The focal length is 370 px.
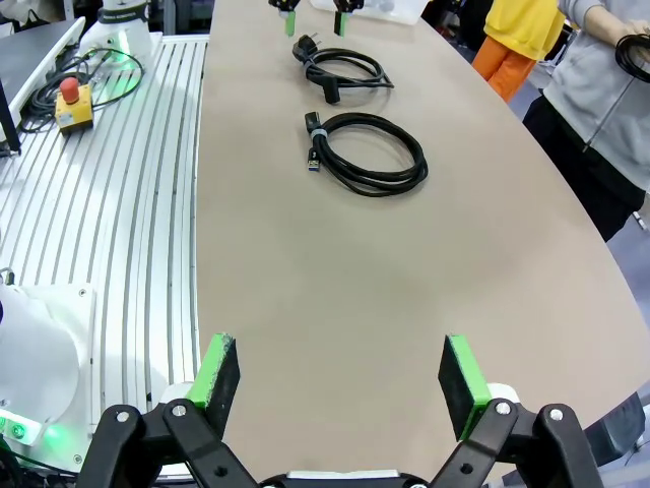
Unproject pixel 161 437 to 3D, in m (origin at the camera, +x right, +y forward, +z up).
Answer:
(-0.049, 0.092, -0.055)

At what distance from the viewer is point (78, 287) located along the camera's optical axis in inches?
15.93

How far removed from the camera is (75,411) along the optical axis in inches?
12.65

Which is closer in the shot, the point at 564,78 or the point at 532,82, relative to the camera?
the point at 564,78

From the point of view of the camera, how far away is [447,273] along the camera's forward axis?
0.373 m

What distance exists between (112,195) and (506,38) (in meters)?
1.852

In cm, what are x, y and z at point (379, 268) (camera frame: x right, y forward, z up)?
(5.1, 35.7, -1.5)

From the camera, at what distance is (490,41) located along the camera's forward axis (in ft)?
5.219

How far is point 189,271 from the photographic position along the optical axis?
476mm

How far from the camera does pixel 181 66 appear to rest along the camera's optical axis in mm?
772

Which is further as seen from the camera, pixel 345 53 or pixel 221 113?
pixel 345 53

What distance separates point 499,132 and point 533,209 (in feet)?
0.619

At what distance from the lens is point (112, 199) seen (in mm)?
513

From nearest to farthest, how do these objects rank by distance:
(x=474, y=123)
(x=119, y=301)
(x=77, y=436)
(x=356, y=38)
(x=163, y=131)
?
(x=77, y=436) < (x=119, y=301) < (x=474, y=123) < (x=163, y=131) < (x=356, y=38)

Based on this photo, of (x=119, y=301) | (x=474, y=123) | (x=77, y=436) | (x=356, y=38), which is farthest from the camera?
(x=356, y=38)

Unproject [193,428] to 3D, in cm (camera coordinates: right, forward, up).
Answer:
(-3.7, 8.9, -4.8)

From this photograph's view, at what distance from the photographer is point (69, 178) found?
0.519 metres

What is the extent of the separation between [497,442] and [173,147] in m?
0.657

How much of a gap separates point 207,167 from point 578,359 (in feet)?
1.570

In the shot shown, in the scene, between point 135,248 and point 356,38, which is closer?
point 135,248

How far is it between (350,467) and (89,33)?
101.3cm

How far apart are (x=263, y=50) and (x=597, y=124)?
0.704m

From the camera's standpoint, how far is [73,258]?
0.441m
